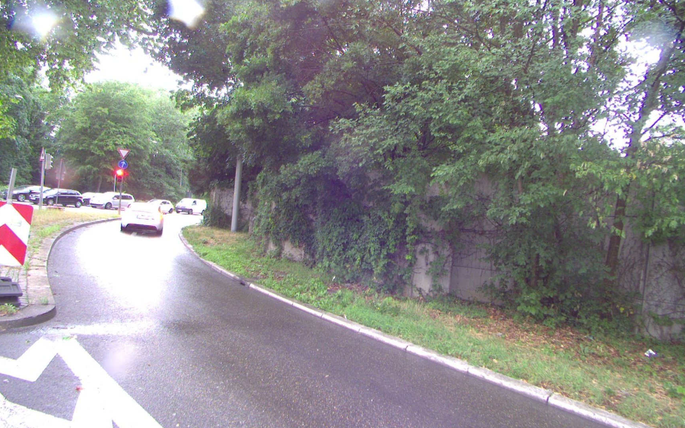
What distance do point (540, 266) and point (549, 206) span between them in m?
2.27

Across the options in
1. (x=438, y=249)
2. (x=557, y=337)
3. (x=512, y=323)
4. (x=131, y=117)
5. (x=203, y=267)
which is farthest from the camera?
(x=131, y=117)

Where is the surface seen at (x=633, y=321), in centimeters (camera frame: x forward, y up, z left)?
(729, -194, -548)

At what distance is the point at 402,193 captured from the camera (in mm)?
7147

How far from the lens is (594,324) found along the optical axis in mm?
7190

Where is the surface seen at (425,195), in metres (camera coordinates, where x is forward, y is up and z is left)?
(8.14, 0.37, -1.71)

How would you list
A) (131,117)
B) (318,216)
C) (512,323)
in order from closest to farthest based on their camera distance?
(512,323) < (318,216) < (131,117)

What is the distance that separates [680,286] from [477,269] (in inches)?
157

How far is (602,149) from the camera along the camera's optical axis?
5273mm

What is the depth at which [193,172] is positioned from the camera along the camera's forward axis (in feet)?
85.1

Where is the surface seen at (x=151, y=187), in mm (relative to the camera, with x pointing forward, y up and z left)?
(63366, 4072, 30703)

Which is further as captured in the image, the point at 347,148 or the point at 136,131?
the point at 136,131

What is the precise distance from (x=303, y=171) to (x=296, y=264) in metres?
4.09

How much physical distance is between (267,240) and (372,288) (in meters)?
6.19

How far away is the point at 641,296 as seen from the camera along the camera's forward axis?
7.32 metres

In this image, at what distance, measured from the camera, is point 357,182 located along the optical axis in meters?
8.54

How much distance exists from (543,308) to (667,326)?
2.14 m

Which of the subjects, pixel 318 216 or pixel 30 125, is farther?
pixel 30 125

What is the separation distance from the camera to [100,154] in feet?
171

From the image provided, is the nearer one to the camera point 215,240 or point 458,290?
point 458,290

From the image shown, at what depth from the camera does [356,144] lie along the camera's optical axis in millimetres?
7086

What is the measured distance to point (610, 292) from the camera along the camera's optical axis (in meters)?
7.39

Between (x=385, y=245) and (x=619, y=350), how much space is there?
4821 mm
